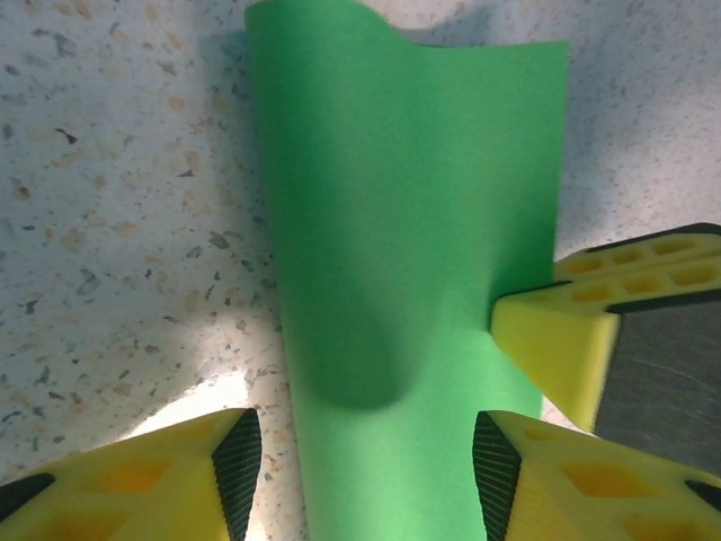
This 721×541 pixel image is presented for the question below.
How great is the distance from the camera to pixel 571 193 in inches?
7.29

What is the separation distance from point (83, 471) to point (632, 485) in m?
0.08

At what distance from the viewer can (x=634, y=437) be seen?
111 mm

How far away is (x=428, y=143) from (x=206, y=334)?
7.3 cm

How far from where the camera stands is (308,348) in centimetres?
10.3

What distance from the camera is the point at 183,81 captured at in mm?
88

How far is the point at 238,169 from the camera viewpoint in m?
0.10

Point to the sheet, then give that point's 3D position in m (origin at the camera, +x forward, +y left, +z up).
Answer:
(406,225), at (0.107, -0.011, 0.011)

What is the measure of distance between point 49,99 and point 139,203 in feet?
0.07

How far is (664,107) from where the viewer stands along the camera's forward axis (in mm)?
221

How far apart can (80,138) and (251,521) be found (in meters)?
0.11

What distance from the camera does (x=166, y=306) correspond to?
96 mm

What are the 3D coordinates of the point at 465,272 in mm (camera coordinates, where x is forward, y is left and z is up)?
(131, -31, -1)

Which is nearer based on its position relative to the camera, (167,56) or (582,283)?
(167,56)

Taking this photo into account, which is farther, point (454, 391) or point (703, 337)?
point (454, 391)

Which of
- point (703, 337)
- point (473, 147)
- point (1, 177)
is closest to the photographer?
point (1, 177)

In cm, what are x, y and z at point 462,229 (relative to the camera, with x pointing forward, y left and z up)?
(12.7, -3.0, 1.2)

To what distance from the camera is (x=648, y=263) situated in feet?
0.41
